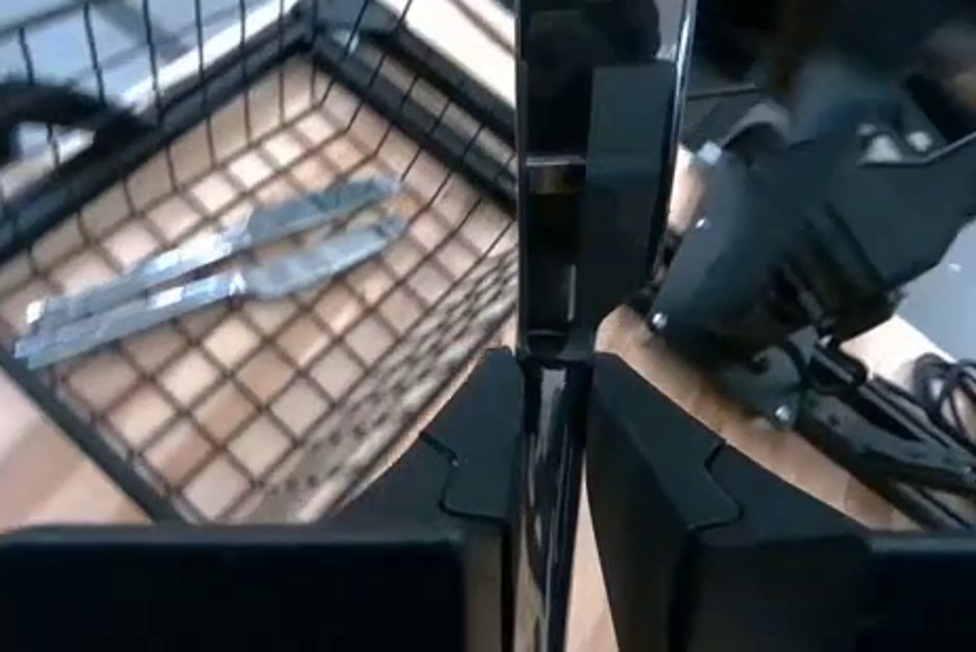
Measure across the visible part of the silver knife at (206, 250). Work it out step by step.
True size ≈ 21.6 cm
Edge pixels: (29, 320), (386, 179)
Size in the image = sqrt((386 - 29)^2 + (320 - 179)^2) = 384 px
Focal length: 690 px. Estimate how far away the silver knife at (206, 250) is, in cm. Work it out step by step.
Distance = focal length * true size / size in the image = 690 * 21.6 / 384 = 38.8 cm
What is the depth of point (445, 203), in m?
0.47
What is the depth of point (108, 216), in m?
0.37
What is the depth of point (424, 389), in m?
0.28
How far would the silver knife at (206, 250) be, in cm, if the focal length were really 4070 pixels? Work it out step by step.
Distance = focal length * true size / size in the image = 4070 * 21.6 / 384 = 228.9 cm
